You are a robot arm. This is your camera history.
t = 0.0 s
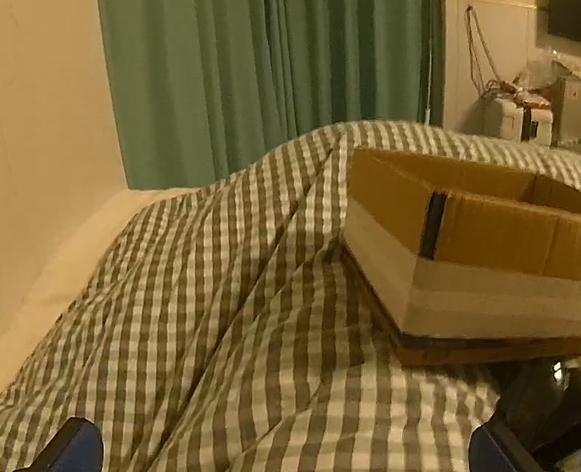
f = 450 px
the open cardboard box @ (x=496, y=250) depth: 0.241 m
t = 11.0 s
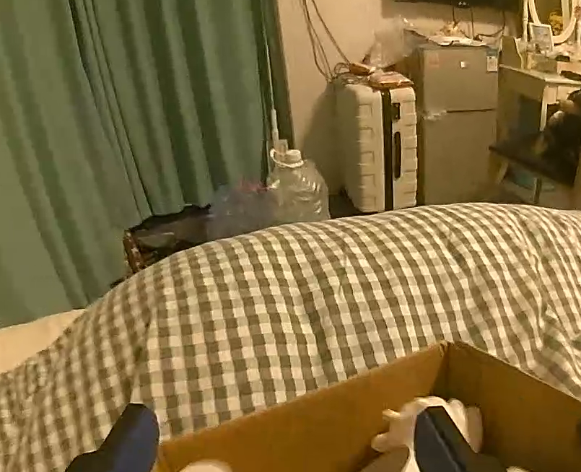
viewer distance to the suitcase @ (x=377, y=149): 1.826 m
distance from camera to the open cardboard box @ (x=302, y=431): 0.228 m
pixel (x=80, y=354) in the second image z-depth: 0.356 m
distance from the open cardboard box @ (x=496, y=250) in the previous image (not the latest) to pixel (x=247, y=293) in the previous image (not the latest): 0.238 m
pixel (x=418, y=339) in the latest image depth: 0.362 m
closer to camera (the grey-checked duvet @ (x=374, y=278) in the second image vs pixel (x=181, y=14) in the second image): The grey-checked duvet @ (x=374, y=278) in the second image
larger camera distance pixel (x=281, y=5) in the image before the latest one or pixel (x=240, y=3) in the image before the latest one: Pixel (x=281, y=5) in the image before the latest one
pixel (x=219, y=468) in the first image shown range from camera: 0.233 m
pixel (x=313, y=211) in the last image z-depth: 1.675 m
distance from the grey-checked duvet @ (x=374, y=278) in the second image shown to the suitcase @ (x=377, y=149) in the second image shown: 1.514 m
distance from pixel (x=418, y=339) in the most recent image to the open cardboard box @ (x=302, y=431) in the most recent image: 0.170 m
